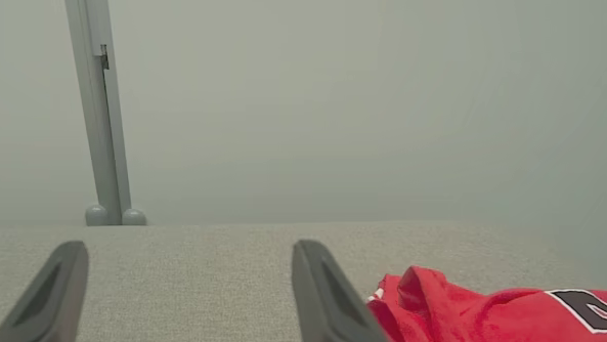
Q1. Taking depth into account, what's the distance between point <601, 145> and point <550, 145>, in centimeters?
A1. 7.2cm.

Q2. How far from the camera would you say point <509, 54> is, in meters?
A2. 0.772m.

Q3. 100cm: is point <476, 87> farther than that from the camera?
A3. No.

